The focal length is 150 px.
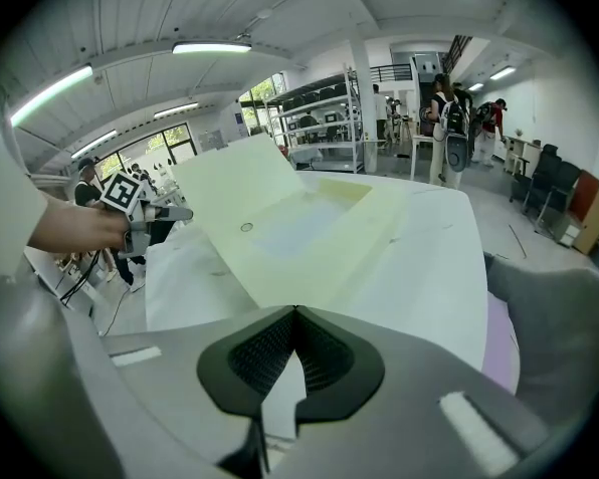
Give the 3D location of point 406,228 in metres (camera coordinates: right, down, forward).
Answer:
(0.204, -0.019, 0.255)

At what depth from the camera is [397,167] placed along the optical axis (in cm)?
257.1

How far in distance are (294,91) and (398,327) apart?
12.621ft

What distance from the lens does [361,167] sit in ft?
9.432

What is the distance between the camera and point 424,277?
0.172 metres

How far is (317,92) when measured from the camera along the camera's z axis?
2116 millimetres

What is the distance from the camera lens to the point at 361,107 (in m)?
2.153

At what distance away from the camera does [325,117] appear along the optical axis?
242.3 cm

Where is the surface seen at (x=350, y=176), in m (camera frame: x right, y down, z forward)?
(0.193, -0.238, 0.529)

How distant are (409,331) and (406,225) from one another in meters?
0.203

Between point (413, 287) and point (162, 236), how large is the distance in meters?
0.459

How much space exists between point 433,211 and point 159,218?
1.865 ft

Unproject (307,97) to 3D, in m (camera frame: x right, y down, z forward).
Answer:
(0.163, -2.755, 2.269)

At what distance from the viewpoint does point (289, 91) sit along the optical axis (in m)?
2.318

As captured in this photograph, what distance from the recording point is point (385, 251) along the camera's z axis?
22.4cm

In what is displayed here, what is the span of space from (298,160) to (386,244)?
8.609 ft

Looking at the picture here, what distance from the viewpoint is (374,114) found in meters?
2.160
